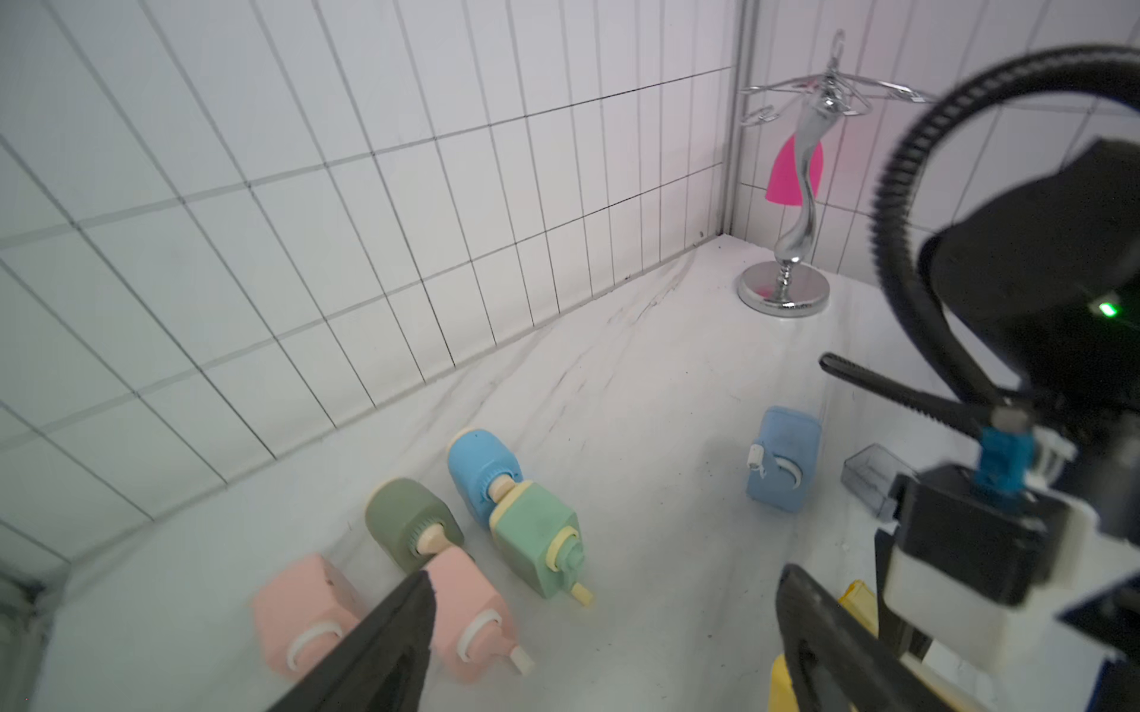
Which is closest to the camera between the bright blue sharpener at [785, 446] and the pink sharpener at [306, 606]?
The pink sharpener.
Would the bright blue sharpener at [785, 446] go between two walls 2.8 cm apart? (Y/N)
N.
